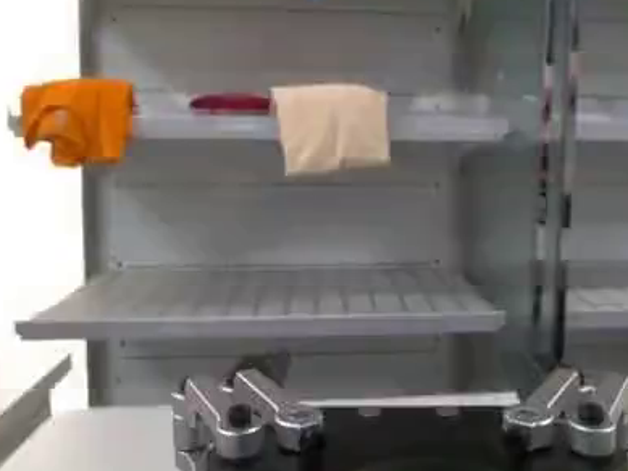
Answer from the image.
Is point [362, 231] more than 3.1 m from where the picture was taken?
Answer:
no
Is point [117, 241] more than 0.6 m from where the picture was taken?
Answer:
yes
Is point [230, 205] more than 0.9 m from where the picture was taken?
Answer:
yes
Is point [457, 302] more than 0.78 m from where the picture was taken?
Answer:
yes
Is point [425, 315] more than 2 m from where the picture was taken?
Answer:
no
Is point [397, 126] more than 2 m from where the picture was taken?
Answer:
no
